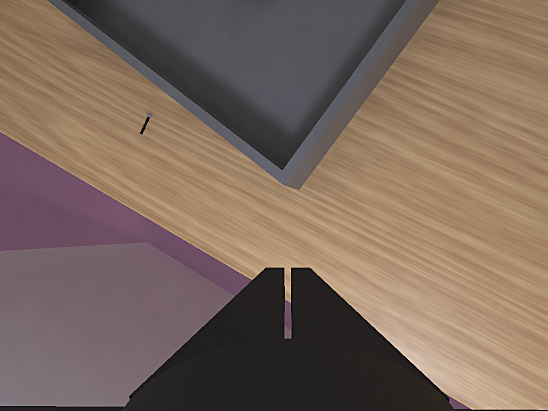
Input: Does the camera see the spot at (37, 198) from a shorter distance than the bolt located at (144, 126)? Answer yes or no.
Output: No.
Input: Tell me the distance from the camera to the spot at (544, 137). Answer in a sentence.
Output: Along the camera's viewing axis, the spot at (544, 137) is 30.4 centimetres out.
Input: Depth of the spot at (323, 92) from the viewer? Tell me briefly.
Output: The depth of the spot at (323, 92) is 34.9 centimetres.
Input: what depth is the spot at (130, 86) at
Answer in a sentence.
Output: From the lens, the spot at (130, 86) is about 40.7 centimetres away.
Input: Estimate how far from the lens the spot at (219, 84) is. Tell me briefly.
Output: The spot at (219, 84) sits 37.7 centimetres from the camera.
Input: From the camera, how far is the spot at (280, 211)? Answer in a sentence.
Output: The spot at (280, 211) has a depth from the camera of 35.9 centimetres.
Input: How far is the spot at (37, 198) away from the spot at (130, 86)? Answer in a sentence.
Output: In the real scene, the spot at (37, 198) and the spot at (130, 86) are separated by 112.9 centimetres, point to point.
Input: If I'm looking through this camera, how far away is the spot at (504, 233)? Answer in a sentence.
Output: Measured from the camera, the spot at (504, 233) is 30.9 centimetres away.
